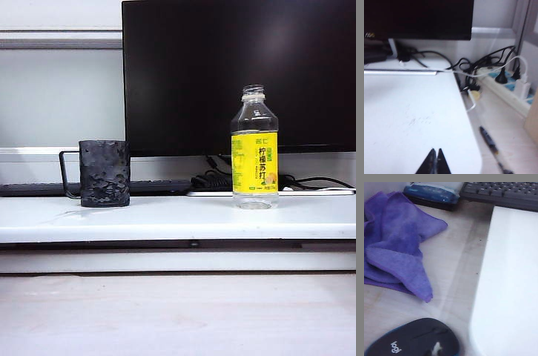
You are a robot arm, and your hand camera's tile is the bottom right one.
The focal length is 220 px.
<question>Find the distance between the mouse at (409, 351) and the purple cloth at (385, 250).
A. 66 millimeters
B. 101 millimeters
C. 239 millimeters
D. 156 millimeters</question>
<answer>D. 156 millimeters</answer>
<question>In this picture, how far from the camera is the spot at (435, 305)?
A. 292 millimeters
B. 463 millimeters</question>
<answer>A. 292 millimeters</answer>
<question>From the spot at (382, 331), how far is the spot at (521, 289)?
A. 53 millimeters
B. 93 millimeters
C. 288 millimeters
D. 164 millimeters</question>
<answer>D. 164 millimeters</answer>
<question>From where this photo was taken, how far away is the mouse at (409, 351)?
A. 407 millimeters
B. 206 millimeters
C. 805 millimeters
D. 104 millimeters</question>
<answer>B. 206 millimeters</answer>
